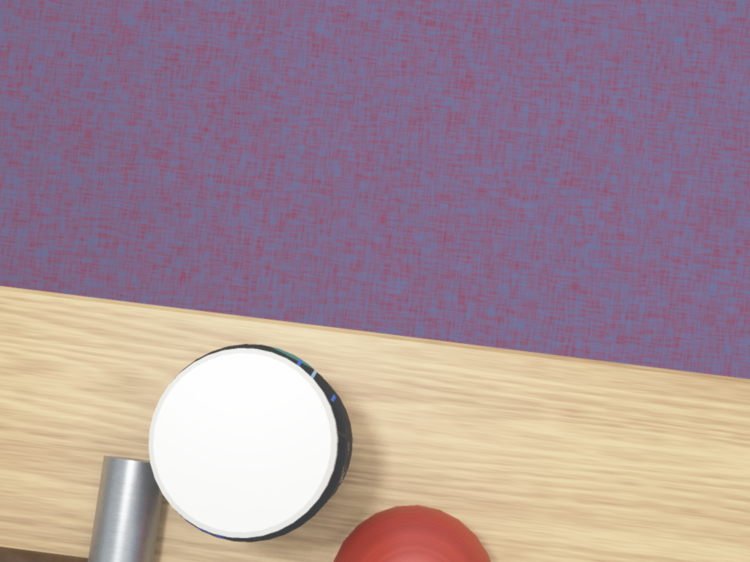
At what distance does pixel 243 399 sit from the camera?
0.45 metres

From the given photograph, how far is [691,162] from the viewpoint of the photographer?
1.20 meters

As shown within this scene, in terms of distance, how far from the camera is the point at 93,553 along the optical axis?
54.1 cm

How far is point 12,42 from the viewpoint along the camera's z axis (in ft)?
3.99

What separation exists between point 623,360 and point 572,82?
0.26 m

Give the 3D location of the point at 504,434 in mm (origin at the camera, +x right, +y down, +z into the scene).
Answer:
(55, 66, 567)

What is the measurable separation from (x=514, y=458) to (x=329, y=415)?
0.466ft

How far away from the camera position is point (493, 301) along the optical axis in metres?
1.19

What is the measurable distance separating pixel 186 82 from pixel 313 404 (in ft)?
2.66

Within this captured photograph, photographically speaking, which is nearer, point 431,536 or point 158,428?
point 158,428

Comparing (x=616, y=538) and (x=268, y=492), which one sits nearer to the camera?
(x=268, y=492)

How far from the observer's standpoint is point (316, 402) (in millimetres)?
449

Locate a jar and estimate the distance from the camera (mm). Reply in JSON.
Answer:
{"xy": [249, 443], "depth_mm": 447}

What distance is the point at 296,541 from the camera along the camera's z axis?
1.845 ft

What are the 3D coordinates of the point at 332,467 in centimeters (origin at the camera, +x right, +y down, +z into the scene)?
(-1.5, 6.3, 44.8)

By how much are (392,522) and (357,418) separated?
0.211ft

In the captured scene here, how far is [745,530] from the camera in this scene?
0.56 metres

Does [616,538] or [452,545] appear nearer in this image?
[452,545]
